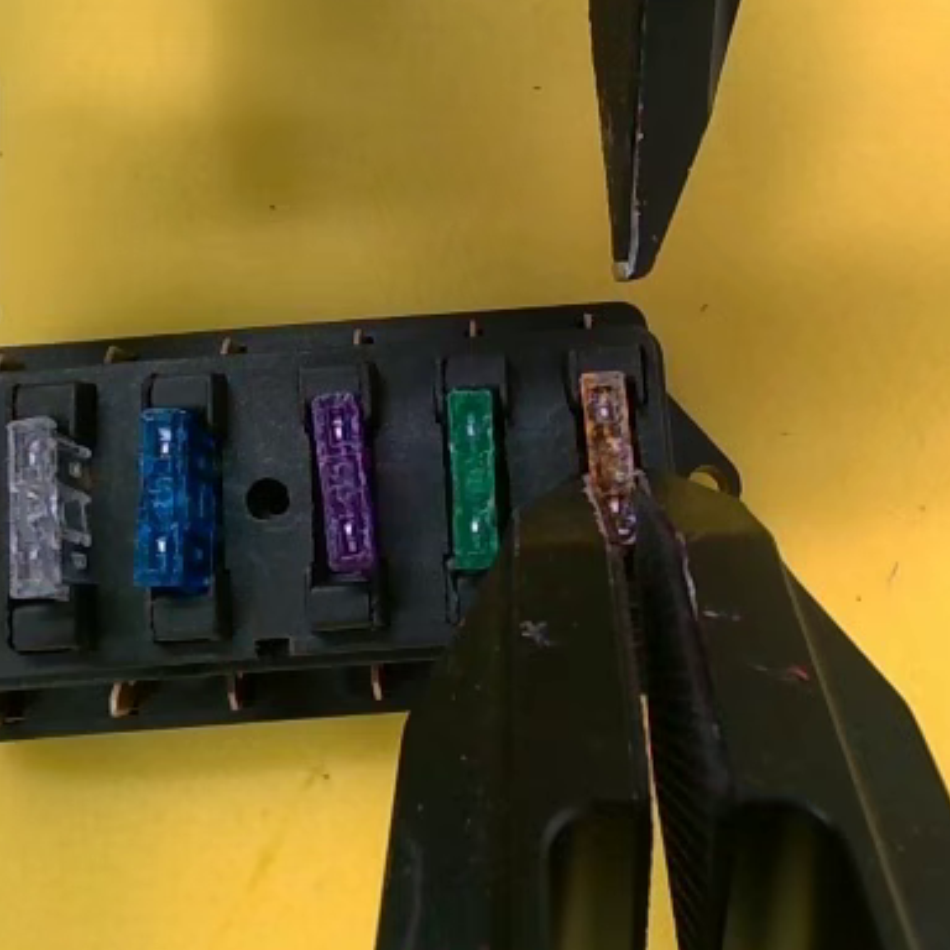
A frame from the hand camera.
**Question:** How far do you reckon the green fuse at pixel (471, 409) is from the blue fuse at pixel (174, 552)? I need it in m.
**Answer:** ~0.038 meters.

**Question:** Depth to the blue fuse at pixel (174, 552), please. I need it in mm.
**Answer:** ~110 millimeters.

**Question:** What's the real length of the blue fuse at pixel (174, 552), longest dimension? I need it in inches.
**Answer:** ~0.8 inches.

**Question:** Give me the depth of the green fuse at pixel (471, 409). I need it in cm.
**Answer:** ~11.4 centimeters.

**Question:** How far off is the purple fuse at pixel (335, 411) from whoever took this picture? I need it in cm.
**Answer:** ~11.5 centimeters.

